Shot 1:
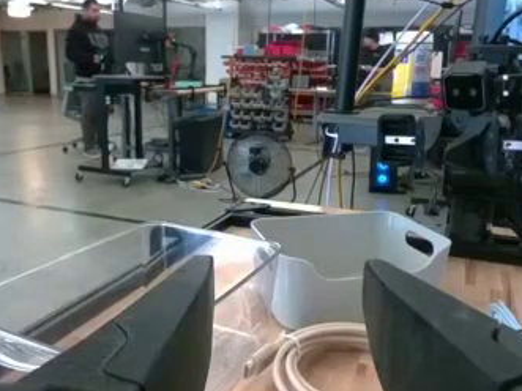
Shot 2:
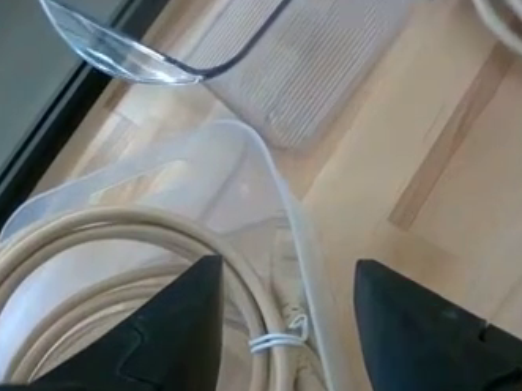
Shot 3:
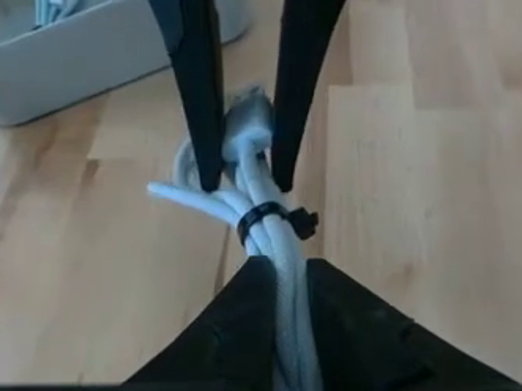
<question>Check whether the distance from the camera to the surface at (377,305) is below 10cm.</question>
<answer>yes</answer>
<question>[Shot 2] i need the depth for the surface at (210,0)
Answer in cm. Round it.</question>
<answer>Estimated at 36cm.</answer>
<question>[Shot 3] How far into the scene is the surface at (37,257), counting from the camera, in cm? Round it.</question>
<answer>I'd say 25cm.</answer>
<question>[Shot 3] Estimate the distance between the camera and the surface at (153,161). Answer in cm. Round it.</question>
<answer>27cm, roughly.</answer>
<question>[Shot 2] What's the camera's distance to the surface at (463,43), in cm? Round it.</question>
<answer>Roughly 27cm.</answer>
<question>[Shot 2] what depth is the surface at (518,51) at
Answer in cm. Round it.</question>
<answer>26cm or so.</answer>
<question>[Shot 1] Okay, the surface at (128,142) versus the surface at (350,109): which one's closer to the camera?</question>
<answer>the surface at (350,109)</answer>
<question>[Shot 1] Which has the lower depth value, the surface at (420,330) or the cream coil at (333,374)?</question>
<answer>It looks like the surface at (420,330) is nearer.</answer>
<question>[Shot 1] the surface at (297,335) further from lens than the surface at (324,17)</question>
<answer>no</answer>
